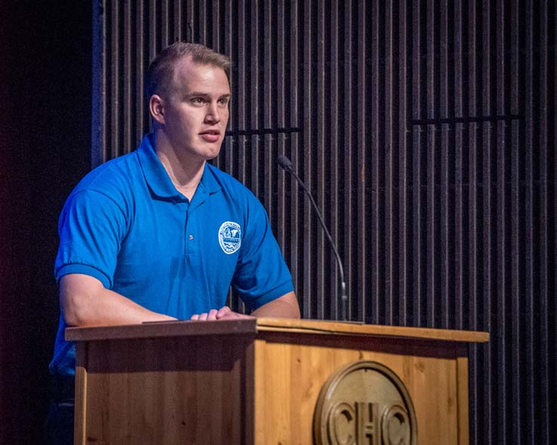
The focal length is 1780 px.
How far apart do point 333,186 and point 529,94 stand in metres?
1.02

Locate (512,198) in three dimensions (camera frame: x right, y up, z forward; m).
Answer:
(1.02, 0.10, 7.78)

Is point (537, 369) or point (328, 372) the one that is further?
point (537, 369)

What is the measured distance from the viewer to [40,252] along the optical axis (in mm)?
8641

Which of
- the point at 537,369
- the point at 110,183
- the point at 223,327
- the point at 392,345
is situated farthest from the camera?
the point at 537,369

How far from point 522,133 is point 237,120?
1.47 meters

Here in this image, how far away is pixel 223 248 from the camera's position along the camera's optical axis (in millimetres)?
6824

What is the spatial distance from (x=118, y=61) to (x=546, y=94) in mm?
2207

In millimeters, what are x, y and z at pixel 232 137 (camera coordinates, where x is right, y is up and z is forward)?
(-223, 408, 8555)

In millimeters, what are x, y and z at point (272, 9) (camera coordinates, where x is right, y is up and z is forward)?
(-31, 1018, 8508)

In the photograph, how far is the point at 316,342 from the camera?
456 cm

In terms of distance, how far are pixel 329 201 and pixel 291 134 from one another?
385 mm

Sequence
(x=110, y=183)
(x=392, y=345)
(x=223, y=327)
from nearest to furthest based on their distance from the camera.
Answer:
(x=223, y=327) → (x=392, y=345) → (x=110, y=183)

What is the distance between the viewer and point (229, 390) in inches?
169

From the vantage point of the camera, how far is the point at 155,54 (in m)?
8.72

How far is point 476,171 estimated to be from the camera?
787 cm

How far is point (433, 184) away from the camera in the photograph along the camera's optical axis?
793cm

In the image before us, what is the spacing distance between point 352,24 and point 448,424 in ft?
10.2

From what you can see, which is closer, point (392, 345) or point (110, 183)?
point (392, 345)

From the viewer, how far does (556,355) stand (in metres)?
7.59

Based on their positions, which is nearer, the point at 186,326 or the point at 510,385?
the point at 186,326

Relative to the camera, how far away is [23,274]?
836 centimetres

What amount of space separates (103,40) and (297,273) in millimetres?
1548
